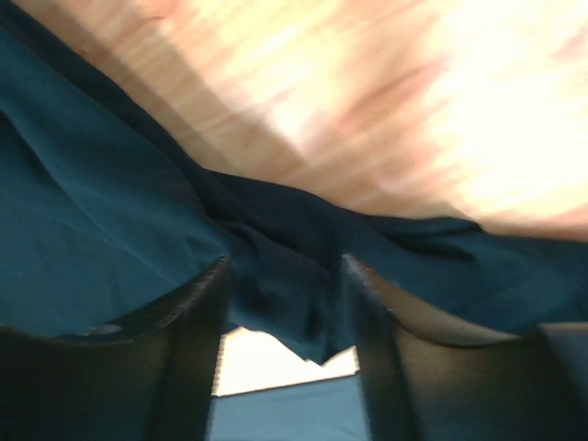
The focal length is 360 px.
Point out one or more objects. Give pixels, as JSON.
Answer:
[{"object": "dark t-shirt", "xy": [93, 231]}]

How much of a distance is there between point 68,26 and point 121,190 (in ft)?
0.314

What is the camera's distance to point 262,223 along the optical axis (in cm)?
19.6

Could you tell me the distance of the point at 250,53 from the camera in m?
0.169

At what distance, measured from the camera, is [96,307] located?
0.941ft

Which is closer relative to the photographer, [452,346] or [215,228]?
[452,346]

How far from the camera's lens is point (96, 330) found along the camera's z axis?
0.255 ft

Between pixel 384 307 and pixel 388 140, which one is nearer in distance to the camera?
pixel 384 307

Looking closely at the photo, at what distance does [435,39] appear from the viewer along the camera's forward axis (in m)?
0.147

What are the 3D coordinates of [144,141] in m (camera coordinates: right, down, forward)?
(-0.073, -0.039, 0.179)

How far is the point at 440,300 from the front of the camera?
186 mm

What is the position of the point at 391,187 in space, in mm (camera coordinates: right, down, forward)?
(52, -16, 181)

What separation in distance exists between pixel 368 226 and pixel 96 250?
0.197m

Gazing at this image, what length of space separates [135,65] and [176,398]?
0.558ft

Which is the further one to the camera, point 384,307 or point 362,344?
point 362,344

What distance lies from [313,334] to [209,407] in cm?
9.7

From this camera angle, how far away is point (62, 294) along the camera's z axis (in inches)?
11.46

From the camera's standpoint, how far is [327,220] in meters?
0.192
